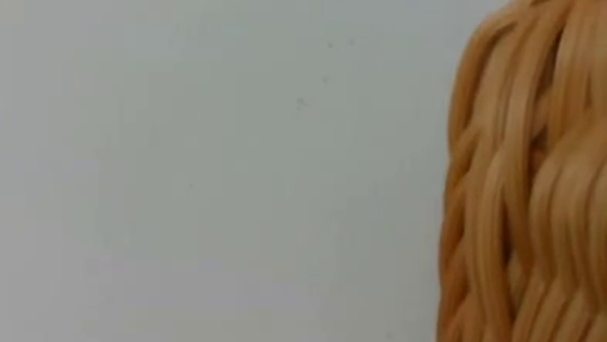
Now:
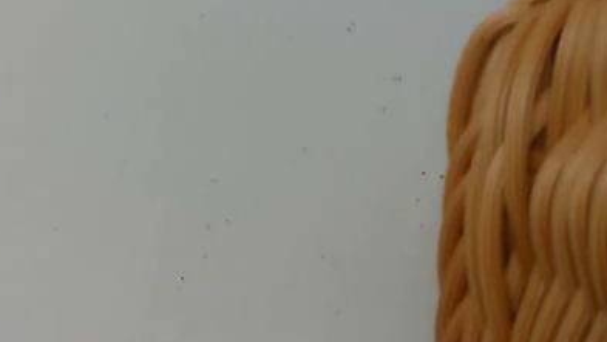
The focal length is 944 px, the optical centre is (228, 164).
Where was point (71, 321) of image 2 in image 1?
[193, 145]
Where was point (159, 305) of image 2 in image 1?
[283, 132]
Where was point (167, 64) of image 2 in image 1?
out of view
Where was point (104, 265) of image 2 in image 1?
[226, 88]
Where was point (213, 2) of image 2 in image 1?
out of view
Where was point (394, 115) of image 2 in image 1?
out of view
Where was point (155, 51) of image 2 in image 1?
out of view
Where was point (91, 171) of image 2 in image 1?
out of view
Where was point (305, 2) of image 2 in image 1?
out of view
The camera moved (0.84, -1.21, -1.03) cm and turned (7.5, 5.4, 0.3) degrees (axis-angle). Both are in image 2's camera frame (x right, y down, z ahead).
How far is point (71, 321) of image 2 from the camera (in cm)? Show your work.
Match in image 1: (193, 145)
Lens distortion: small
With the camera's turn undone = (193, 145) rotated by (-7.5, -5.4, -0.3) degrees = (103, 270)
Shift in y = 270 - 321 = -51 px
Pixels from centre = 270 - 164 = 106 px
Depth = (focal length * move down - pixels from centre * move ahead) / shift = (944 * (-1.21) - 106 * (-1.03)) / (-51) = (-1142.24 - (-109.18)) / (-51) = -1033.06 / (-51) = 20.3 cm
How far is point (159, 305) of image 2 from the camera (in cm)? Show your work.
Match in image 1: (283, 132)
Lens distortion: small
With the camera's turn undone = (283, 132) rotated by (-7.5, -5.4, -0.3) degrees = (194, 256)
Shift in y = 256 - 305 = -49 px
Pixels from centre = 256 - 164 = 92 px
Depth = (focal length * move down - pixels from centre * move ahead) / shift = (944 * (-1.21) - 92 * (-1.03)) / (-49) = (-1142.24 - (-94.76)) / (-49) = -1047.48 / (-49) = 21.4 cm
